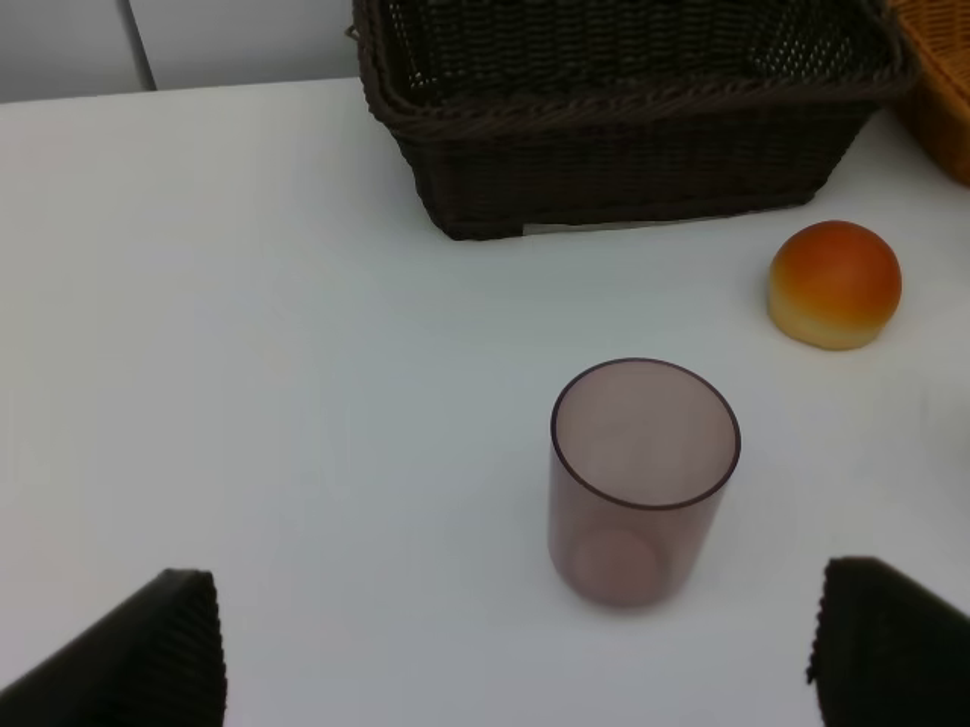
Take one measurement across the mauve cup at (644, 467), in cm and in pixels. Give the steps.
True size: about 10.2 cm
Edge pixels: (641, 605), (648, 359)
Size in the image = sqrt((648 - 641)^2 + (605 - 359)^2) = 246 px
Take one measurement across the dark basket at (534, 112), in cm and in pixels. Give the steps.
True size: about 25.3 cm
Edge pixels: (378, 119), (866, 119)
Size in the image = 866 - 378 = 488 px
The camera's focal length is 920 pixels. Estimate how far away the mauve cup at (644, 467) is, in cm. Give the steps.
Distance from the camera = focal length * true size / size in the image = 920 * 10.2 / 246 = 38.1 cm
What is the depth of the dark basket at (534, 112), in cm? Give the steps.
Distance from the camera = focal length * true size / size in the image = 920 * 25.3 / 488 = 47.7 cm
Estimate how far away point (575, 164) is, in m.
0.491
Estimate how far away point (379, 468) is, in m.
0.437
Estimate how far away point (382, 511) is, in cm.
42.2
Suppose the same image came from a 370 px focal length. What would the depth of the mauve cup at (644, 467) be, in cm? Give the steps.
Distance from the camera = focal length * true size / size in the image = 370 * 10.2 / 246 = 15.3 cm
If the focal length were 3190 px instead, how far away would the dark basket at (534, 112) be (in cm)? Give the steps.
Distance from the camera = focal length * true size / size in the image = 3190 * 25.3 / 488 = 165.4 cm
